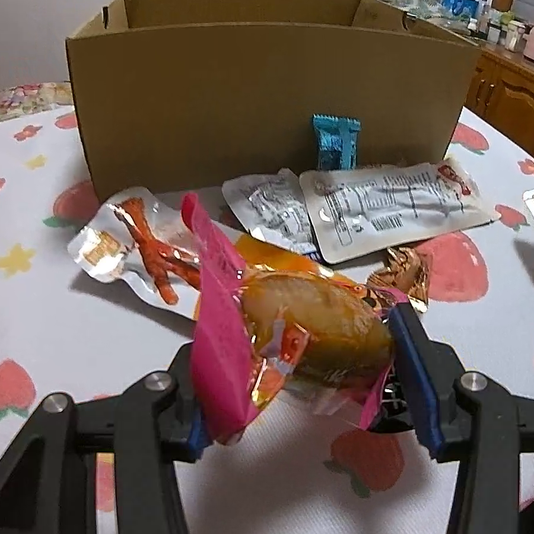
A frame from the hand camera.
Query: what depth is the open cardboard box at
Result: 22.4 centimeters
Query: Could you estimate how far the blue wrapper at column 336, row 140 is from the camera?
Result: 25.2 centimeters
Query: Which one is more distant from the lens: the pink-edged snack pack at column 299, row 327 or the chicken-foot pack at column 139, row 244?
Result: The chicken-foot pack
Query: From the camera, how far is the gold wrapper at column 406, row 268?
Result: 21.3 centimeters
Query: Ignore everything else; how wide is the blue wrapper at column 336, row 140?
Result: 3.0 centimeters
